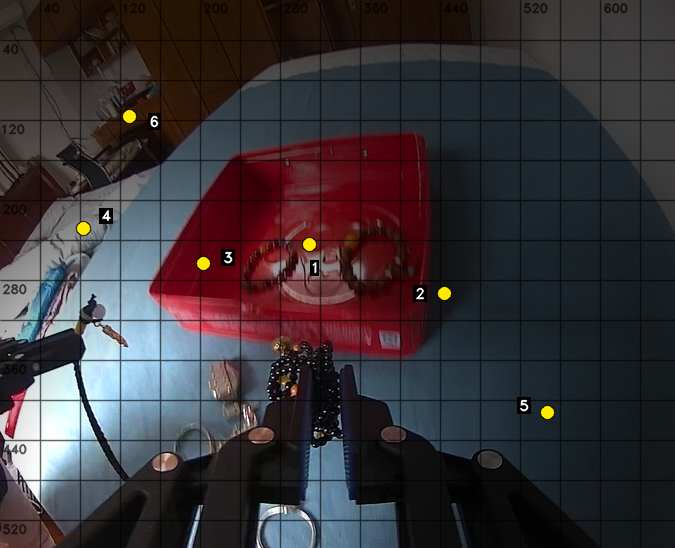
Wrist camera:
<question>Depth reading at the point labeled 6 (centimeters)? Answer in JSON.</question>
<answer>{"value_cm": 216.4}</answer>
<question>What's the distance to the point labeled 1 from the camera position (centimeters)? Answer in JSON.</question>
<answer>{"value_cm": 34.1}</answer>
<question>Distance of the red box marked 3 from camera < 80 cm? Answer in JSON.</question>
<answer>{"value": true}</answer>
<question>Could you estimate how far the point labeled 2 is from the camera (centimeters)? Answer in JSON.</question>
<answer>{"value_cm": 26.6}</answer>
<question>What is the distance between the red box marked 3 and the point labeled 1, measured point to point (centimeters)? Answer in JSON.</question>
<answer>{"value_cm": 12.6}</answer>
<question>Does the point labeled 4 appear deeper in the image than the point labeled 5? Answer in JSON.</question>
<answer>{"value": true}</answer>
